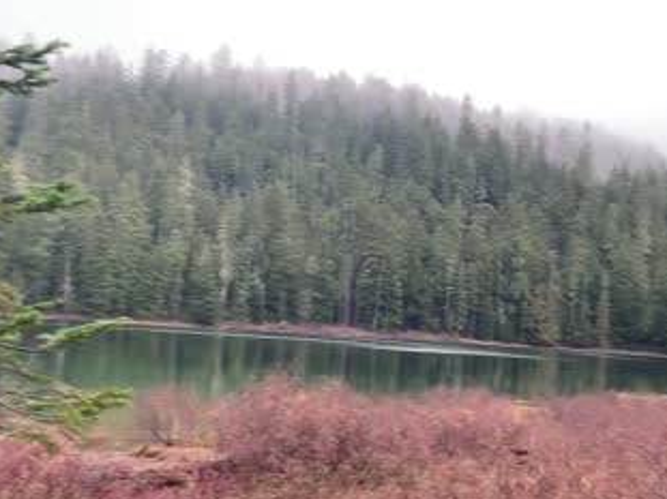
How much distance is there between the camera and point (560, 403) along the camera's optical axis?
79.3ft

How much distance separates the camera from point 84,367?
38502 mm

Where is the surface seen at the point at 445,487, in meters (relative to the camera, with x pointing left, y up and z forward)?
(-1.24, -2.64, 9.55)

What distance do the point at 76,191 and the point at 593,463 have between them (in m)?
7.29

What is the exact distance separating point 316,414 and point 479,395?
23.1ft

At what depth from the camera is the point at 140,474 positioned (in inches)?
610

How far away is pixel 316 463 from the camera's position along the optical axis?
610 inches

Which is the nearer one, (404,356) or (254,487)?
(254,487)

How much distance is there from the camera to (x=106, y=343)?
5372 centimetres

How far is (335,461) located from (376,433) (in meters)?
1.00

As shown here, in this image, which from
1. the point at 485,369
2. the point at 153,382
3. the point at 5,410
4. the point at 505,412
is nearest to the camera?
the point at 5,410

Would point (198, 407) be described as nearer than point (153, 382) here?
Yes

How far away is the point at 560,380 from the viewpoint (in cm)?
5220

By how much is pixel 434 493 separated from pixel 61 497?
390cm

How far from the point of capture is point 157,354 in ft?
165

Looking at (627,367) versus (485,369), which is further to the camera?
(627,367)

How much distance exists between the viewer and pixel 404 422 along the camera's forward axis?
16822 millimetres

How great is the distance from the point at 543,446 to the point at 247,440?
5.65 metres

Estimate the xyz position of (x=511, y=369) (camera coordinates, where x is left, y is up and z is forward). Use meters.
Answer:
(-12.42, -8.37, 59.83)

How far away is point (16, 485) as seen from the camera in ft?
29.8

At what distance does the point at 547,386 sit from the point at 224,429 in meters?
32.5

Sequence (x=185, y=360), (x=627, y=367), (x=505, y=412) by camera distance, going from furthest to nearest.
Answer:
(x=627, y=367) → (x=185, y=360) → (x=505, y=412)

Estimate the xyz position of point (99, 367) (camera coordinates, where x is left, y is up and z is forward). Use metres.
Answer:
(10.01, -5.14, 39.01)
